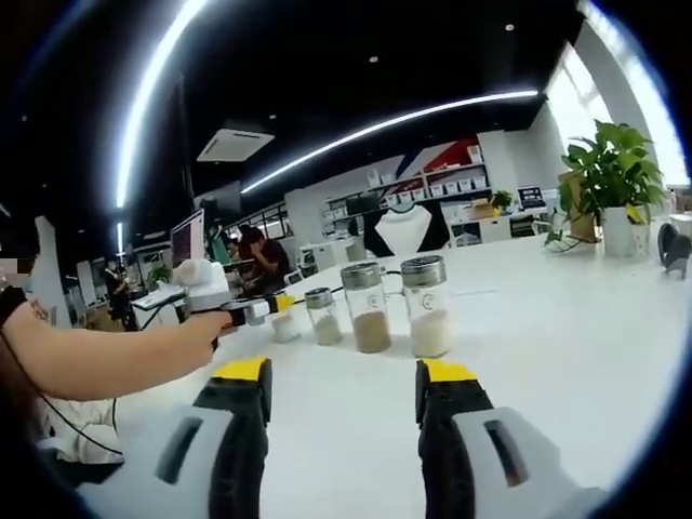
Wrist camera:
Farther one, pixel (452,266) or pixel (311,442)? Probably pixel (452,266).
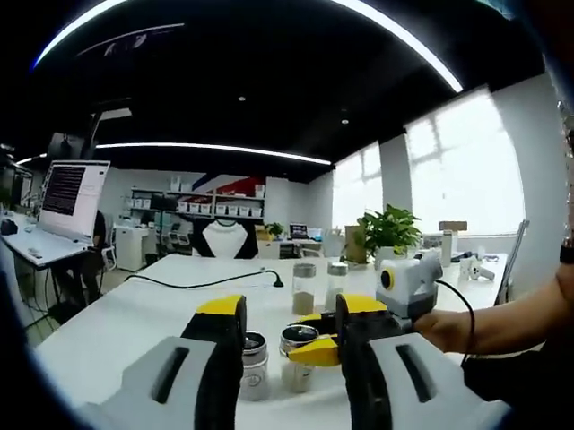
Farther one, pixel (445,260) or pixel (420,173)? Probably pixel (420,173).
